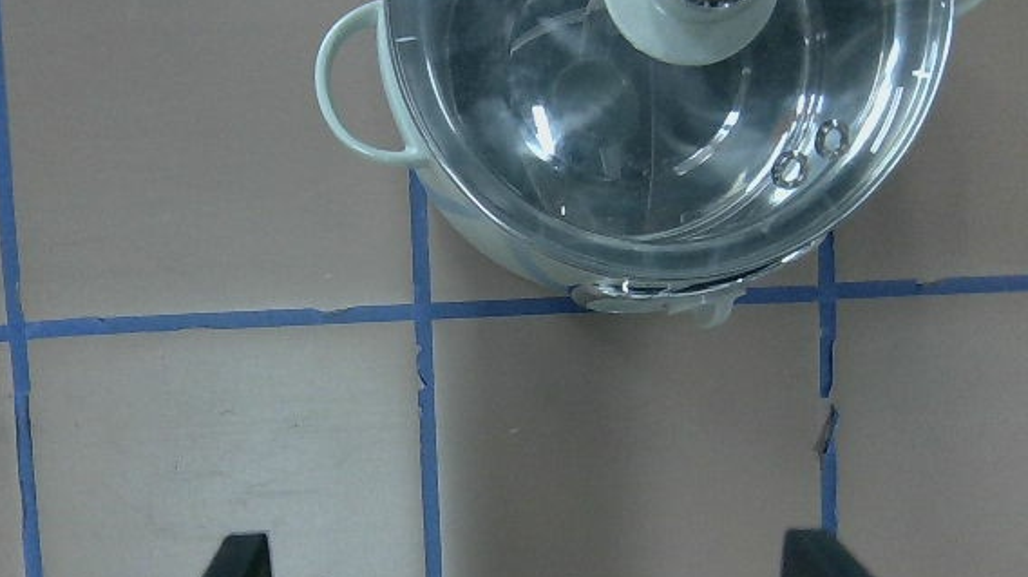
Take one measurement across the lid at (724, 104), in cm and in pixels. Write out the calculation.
True span ≈ 22.3 cm
Endpoints: (408, 104), (929, 104)
Span in the image = 929 − 408 = 521 px
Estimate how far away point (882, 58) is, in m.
0.373
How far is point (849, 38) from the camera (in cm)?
38.6
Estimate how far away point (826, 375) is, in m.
0.500
